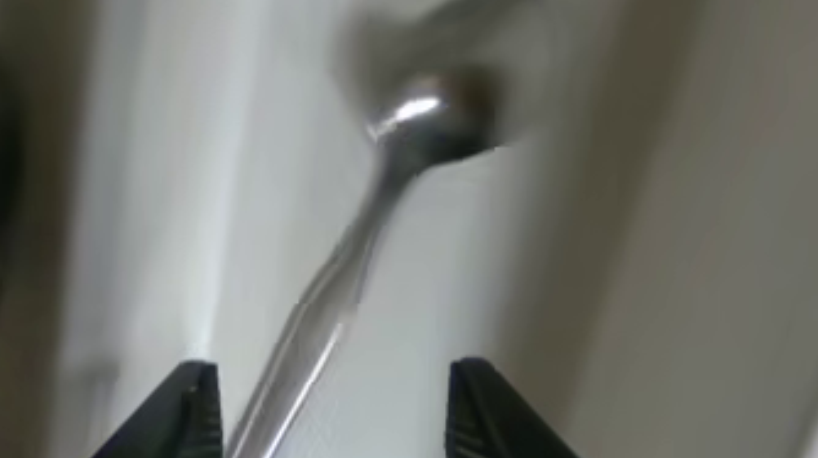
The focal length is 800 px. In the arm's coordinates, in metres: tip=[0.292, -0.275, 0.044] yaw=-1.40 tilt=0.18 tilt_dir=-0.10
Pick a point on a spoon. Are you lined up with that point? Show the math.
Spoon: pixel (400, 131)
Going straight down, the gripper lands at: (323, 231)
Offset right in the picture ≈ 0.012 m
Offset up in the picture ≈ 0.019 m
Picture right, in the arm's axes = (cos(yaw), sin(yaw)) = (cos(-1.40), sin(-1.40)) = (0.170, -0.985)
Picture up, in the arm's axes = (-sin(yaw), cos(yaw)) = (0.985, 0.170)
Move = offset right × picture right + offset up × picture up = 0.012 × (0.170, -0.985) + 0.019 × (0.985, 0.170) = (0.021, -0.009) m
Goal = tip + move = (0.292, -0.275) + (0.021, -0.009) = (0.313, -0.284) m
Distance to move = √(0.021² + (-0.009)²) = 0.023 m
Lined up (within 0.02 m)? 0.023 ≥ 0.02, so no
